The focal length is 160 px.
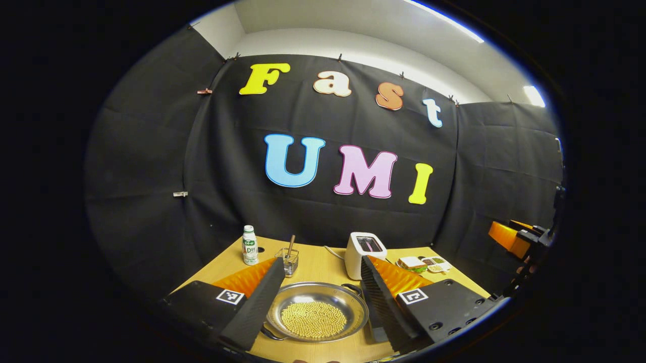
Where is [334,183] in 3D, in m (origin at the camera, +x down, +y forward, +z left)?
(-0.009, 0.896, -0.058)

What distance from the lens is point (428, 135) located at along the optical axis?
91.1 cm

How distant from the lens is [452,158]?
0.926 metres

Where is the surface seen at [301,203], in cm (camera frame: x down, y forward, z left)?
(11.9, 89.2, 12.8)

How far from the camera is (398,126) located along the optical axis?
0.901 m

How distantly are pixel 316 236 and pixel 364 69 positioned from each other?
1358 mm

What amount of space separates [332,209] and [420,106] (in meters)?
1.057

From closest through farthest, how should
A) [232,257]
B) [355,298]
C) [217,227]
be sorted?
[355,298]
[232,257]
[217,227]

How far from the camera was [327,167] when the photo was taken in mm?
890

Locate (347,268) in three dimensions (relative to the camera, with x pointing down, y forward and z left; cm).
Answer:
(39.2, 57.9, -9.9)

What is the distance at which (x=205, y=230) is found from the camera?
761mm

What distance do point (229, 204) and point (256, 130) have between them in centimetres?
51.9

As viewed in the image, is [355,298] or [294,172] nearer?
[355,298]

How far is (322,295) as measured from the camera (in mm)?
408

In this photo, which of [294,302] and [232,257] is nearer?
[294,302]

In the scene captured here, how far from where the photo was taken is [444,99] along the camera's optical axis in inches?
35.89

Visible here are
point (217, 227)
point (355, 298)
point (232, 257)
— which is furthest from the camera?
point (217, 227)

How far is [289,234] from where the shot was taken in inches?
35.21

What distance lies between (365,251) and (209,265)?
2.033 feet

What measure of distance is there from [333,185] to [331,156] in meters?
0.183

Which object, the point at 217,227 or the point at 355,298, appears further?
the point at 217,227

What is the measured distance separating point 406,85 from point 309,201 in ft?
3.964

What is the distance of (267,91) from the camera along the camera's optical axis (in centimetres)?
83.4
